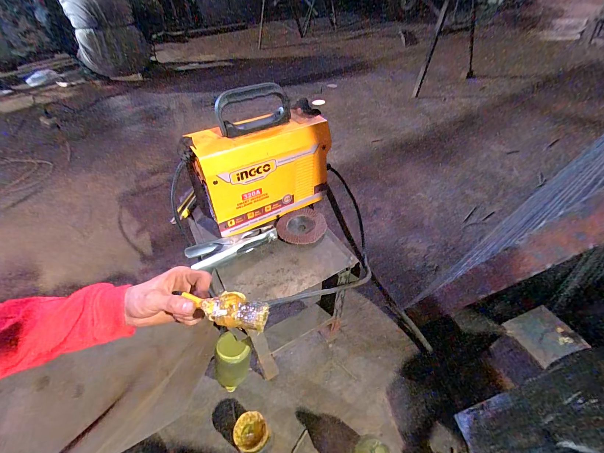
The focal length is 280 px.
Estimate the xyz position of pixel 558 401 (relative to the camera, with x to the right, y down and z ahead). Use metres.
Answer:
(0.387, 0.264, 0.428)

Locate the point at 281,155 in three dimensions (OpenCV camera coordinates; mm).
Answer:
(-37, -128, 511)

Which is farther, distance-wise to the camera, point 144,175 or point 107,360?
point 144,175

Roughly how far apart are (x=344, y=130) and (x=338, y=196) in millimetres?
556

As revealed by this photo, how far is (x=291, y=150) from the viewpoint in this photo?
518 mm

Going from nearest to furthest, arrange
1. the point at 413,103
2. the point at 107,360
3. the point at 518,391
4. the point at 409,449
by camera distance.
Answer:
1. the point at 107,360
2. the point at 518,391
3. the point at 409,449
4. the point at 413,103

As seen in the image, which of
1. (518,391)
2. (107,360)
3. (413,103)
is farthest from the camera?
(413,103)

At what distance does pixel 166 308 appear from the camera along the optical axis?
0.35 m

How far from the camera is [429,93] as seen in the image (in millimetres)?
1699

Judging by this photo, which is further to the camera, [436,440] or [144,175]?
[144,175]

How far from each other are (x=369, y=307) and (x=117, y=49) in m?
2.29

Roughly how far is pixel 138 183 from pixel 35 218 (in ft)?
1.26

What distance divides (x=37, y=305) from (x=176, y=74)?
257.3 cm

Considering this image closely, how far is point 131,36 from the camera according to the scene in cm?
192.7

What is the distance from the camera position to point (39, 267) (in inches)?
37.21

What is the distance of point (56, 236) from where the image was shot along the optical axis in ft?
3.31

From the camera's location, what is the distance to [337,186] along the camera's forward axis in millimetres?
1079

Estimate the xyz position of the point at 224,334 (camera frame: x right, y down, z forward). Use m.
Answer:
(-0.144, 0.200, 0.525)

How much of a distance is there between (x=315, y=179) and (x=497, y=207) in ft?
2.58

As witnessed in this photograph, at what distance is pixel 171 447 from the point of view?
559 mm

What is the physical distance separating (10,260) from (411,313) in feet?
4.21

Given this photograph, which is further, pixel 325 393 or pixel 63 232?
pixel 63 232

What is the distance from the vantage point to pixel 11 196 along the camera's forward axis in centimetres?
121.9
